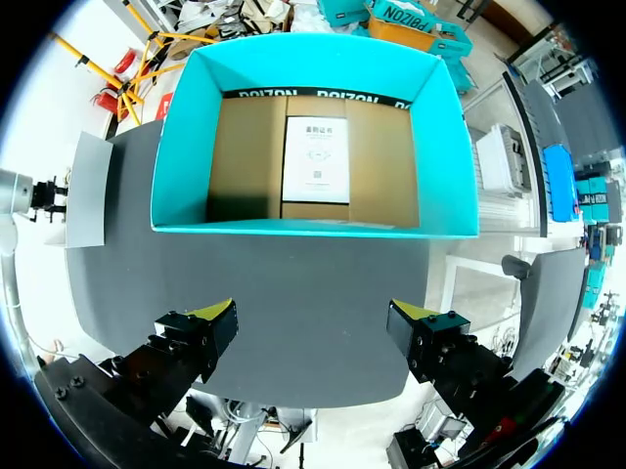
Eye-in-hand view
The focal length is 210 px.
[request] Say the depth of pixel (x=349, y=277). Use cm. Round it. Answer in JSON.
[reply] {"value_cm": 35}
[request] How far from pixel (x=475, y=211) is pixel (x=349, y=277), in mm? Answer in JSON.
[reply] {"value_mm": 232}
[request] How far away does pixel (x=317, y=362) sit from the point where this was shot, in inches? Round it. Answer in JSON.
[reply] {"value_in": 14}
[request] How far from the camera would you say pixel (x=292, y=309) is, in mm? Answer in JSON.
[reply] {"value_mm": 350}
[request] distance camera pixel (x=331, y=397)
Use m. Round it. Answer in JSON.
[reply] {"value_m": 0.36}
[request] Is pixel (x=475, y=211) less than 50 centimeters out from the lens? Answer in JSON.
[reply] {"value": true}
